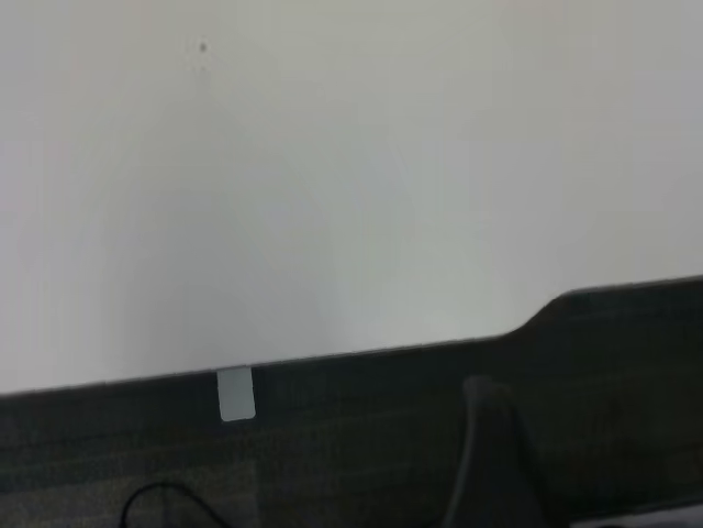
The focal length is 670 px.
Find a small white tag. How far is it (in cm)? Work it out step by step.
Position in the image: (236, 395)
Edges: (219, 396), (253, 392)
Apparent span = sqrt((253 - 219)^2 + (396 - 392)^2) = 34 px
Real span: about 5.9 cm
Distance from the camera = focal length * real span / apparent span = 670 * 5.9 / 34 = 116.3 cm
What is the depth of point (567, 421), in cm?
126.1
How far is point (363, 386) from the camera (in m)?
1.217
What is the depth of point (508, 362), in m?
1.283
